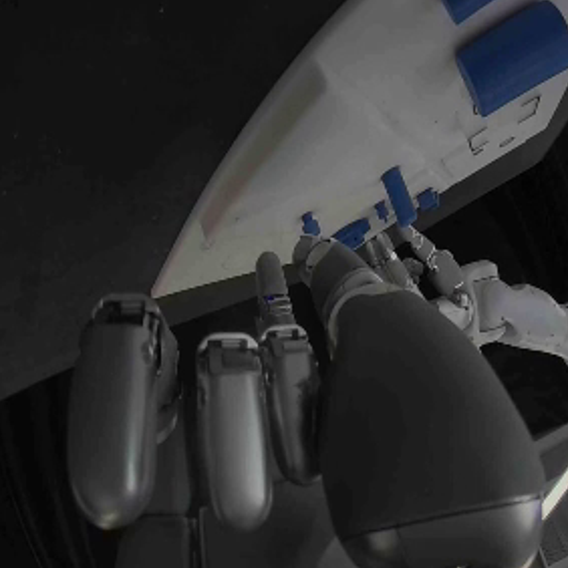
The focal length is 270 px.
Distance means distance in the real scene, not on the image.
The straight-line distance between the spot at [208, 55] and the spot at [480, 144] is 8.6 in.
The distance between the camera and the spot at [150, 246] comes out to 6.7 in.
A straight line from the spot at [323, 166] to the spot at [194, 282] would be 6.6 in long.
Measured from the camera, the closer of the spot at [363, 15] and the spot at [480, 144] is the spot at [363, 15].
Looking through the camera, the spot at [323, 166] is about 5.7 in away.
distance from the spot at [150, 246] to the spot at [363, 15] is roughly 6.1 in
The depth of the spot at [194, 282] exceeds that of the spot at [208, 55] by 7.1 in.
